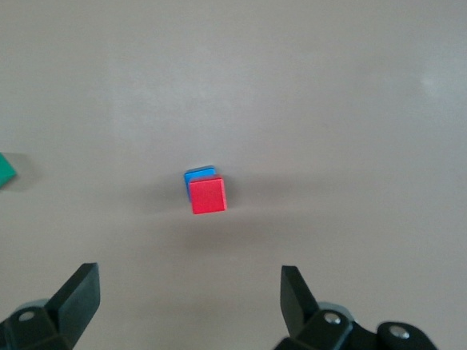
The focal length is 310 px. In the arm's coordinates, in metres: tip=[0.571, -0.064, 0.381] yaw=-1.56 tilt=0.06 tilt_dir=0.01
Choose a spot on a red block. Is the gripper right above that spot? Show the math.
Red block: at (209, 195)
Spot straight below the gripper: (204, 190)
Error right in the picture ≈ 0.007 m
Error up in the picture ≈ -0.008 m
Picture right, in the arm's axes = (cos(yaw), sin(yaw)) = (cos(-1.56), sin(-1.56)) = (0.011, -1.000)
Picture up, in the arm's axes = (-sin(yaw), cos(yaw)) = (1.000, 0.011)
Move = error right × picture right + error up × picture up = 0.007 × (0.011, -1.000) + (-0.008) × (1.000, 0.011) = (-0.008, -0.007) m
Goal = tip + move = (0.571, -0.064) + (-0.008, -0.007) = (0.563, -0.071) m
Length of the move = √((-0.008)² + (-0.007)²) = 0.011 m
Lined up (within 0.02 m)? 0.011 < 0.02, so yes
